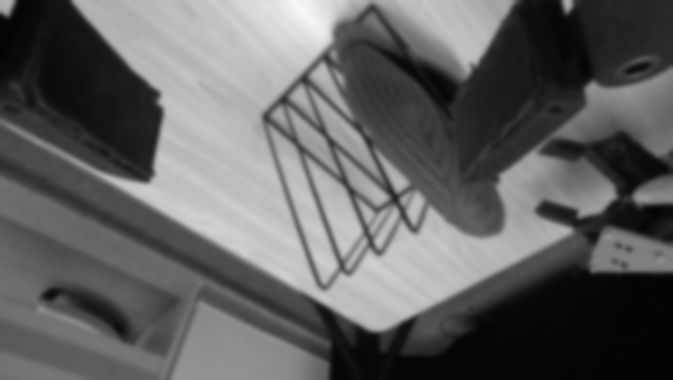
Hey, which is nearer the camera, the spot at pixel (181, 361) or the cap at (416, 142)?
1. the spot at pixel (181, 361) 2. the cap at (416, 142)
2
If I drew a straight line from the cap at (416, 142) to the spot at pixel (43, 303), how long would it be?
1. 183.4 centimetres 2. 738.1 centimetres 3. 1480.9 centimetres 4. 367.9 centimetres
1
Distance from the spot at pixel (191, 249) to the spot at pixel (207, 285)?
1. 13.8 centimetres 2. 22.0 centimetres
2
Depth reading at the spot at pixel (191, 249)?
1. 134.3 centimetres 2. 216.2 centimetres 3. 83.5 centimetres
1
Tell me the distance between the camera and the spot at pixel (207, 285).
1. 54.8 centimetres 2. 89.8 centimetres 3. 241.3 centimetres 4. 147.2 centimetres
4
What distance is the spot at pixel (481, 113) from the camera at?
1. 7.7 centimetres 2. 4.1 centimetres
1
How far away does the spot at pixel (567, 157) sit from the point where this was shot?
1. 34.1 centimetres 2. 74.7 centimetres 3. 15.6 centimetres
1
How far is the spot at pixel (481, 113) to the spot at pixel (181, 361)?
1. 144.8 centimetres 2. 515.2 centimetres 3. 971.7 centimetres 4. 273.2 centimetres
1
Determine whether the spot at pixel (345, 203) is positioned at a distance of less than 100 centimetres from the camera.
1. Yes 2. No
1
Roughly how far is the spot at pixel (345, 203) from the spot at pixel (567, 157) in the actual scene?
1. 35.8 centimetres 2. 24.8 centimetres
2
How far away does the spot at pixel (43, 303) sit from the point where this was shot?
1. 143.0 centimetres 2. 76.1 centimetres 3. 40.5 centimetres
1
